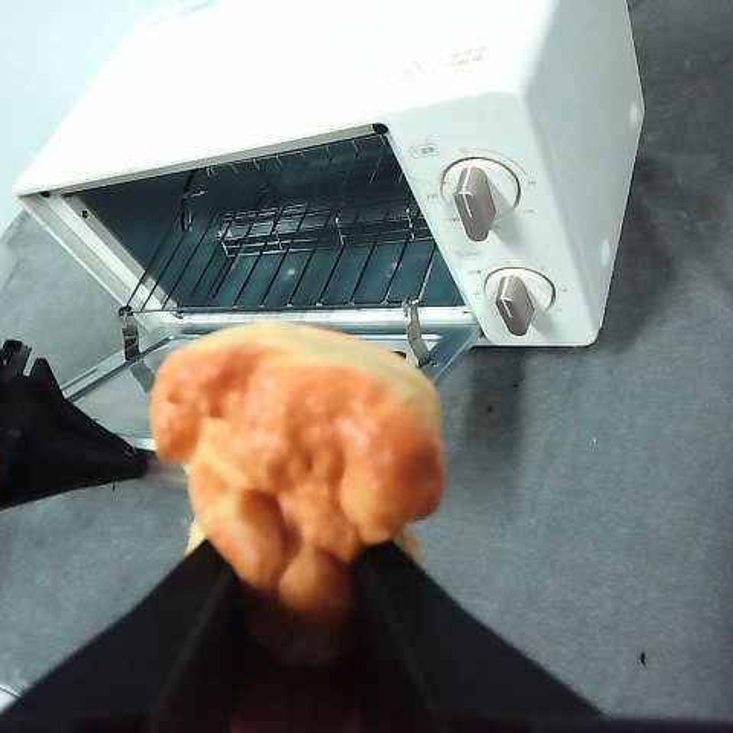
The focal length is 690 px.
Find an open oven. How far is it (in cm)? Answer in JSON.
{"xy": [526, 107], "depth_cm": 28.5}
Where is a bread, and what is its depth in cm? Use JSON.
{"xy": [304, 443], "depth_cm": 9.4}
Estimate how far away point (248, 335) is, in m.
0.108
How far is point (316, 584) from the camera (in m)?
0.093
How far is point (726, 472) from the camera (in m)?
0.345
